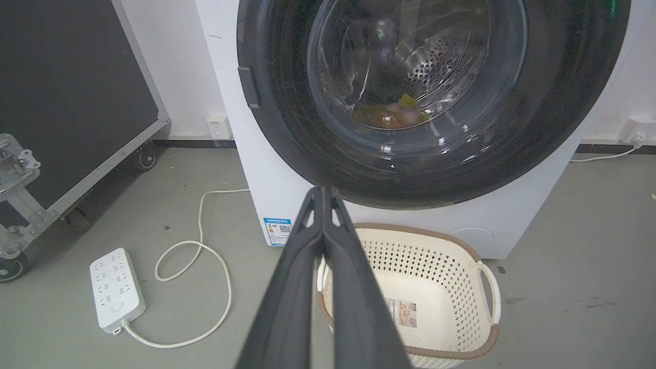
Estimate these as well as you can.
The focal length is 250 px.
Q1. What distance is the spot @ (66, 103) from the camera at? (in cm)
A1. 69.3 cm.

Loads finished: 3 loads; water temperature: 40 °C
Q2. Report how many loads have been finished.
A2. 3 loads have been finished.

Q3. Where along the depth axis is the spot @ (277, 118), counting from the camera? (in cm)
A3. 40.7 cm.

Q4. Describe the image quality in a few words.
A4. Slightly hazy, but objects are clear

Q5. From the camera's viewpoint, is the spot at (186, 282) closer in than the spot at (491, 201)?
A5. No.

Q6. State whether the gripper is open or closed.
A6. The gripper looks closed, with its fingertips together.

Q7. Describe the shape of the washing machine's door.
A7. The washing machine's door is round.

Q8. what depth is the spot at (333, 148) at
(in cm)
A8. 44.3 cm.

